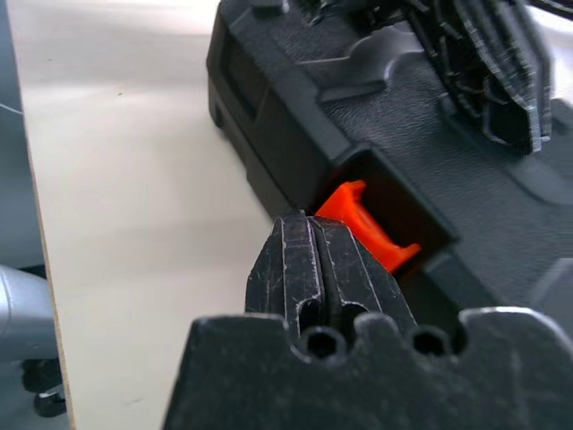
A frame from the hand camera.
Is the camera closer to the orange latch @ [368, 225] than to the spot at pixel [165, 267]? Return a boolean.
true
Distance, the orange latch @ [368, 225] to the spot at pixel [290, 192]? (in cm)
3.8
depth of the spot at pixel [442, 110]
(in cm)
12.7
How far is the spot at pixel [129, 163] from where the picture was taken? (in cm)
16.7
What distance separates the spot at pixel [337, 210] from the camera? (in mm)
109
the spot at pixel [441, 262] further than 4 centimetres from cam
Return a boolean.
true
